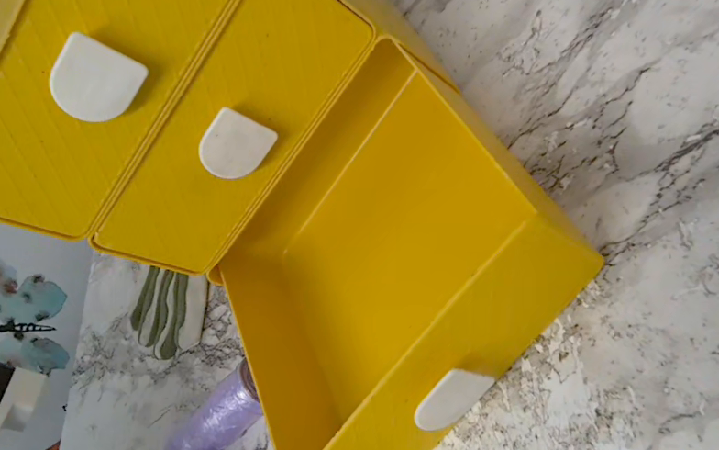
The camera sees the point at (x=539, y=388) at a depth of 29 centimetres.
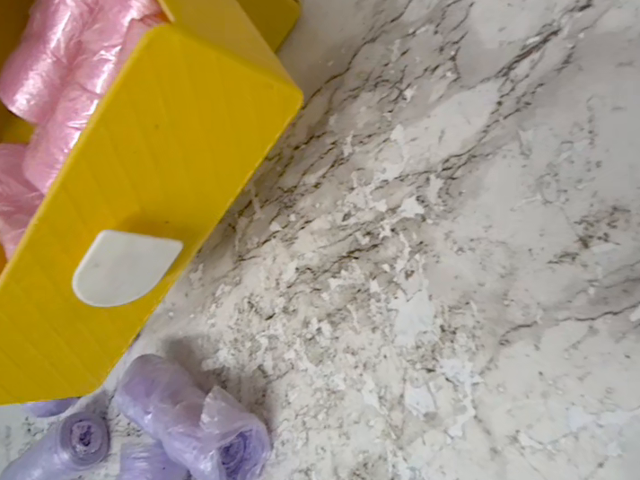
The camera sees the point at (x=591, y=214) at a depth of 22 centimetres.
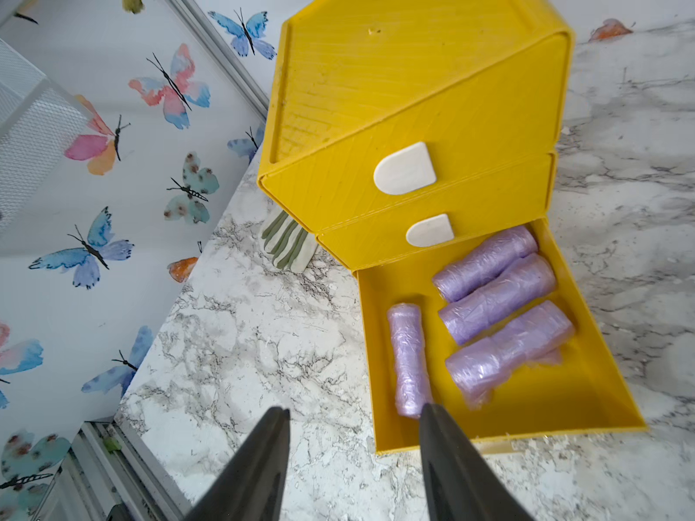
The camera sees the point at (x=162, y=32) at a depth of 55 centimetres.
